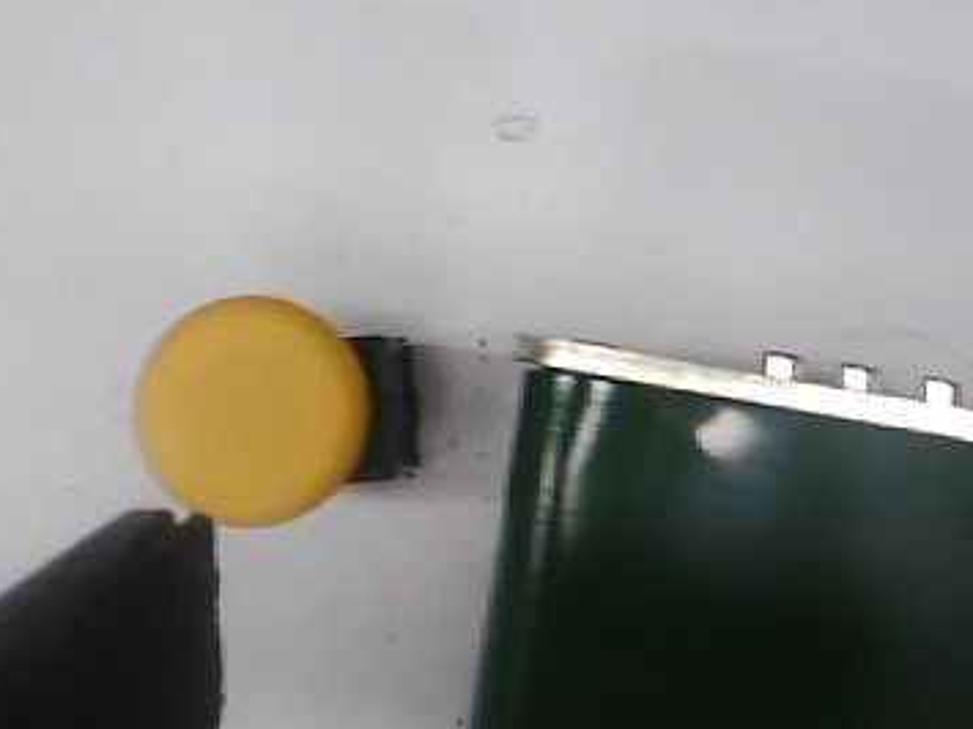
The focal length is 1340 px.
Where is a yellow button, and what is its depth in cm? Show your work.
Position in the image: (250, 390)
Endpoints: (138, 411), (368, 411)
Size in pixels = 368 - 138 = 230 px
True size ~ 3.8 cm
Distance from the camera = focal length * true size / size in pixels = 1340 * 3.8 / 230 = 22.1 cm
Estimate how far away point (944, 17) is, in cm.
30.7
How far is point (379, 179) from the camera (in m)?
0.30
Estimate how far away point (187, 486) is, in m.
0.22
